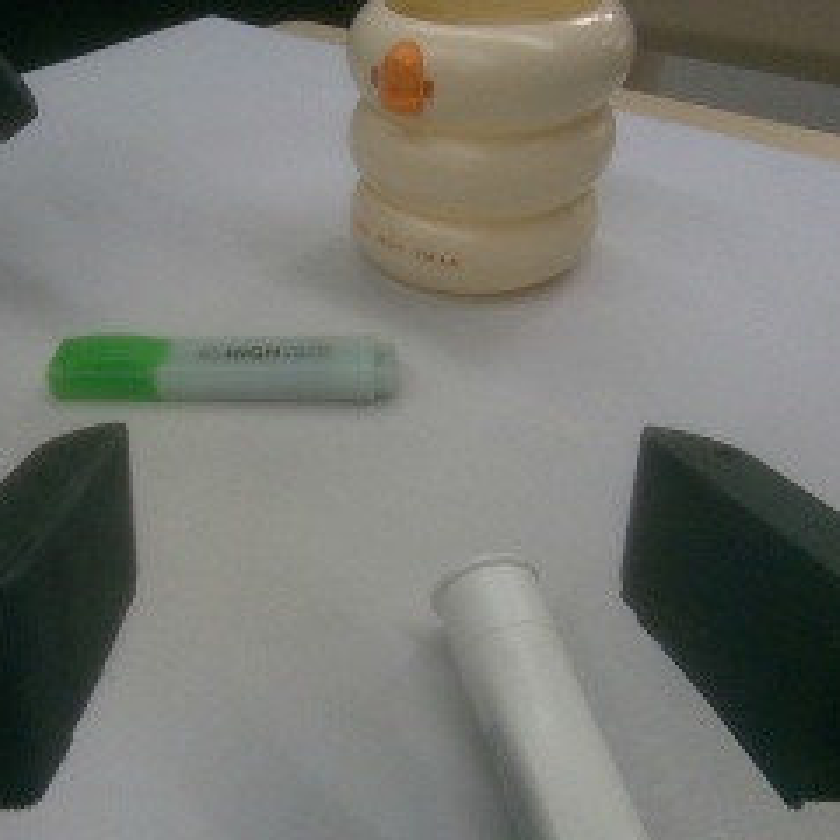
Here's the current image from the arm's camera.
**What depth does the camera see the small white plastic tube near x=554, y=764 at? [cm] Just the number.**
14.5

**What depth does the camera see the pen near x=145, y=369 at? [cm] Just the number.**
26.4

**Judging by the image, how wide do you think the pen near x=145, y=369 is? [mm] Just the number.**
20

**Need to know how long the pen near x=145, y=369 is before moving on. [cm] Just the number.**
12.0

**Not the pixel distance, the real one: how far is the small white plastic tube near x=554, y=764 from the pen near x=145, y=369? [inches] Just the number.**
7.0

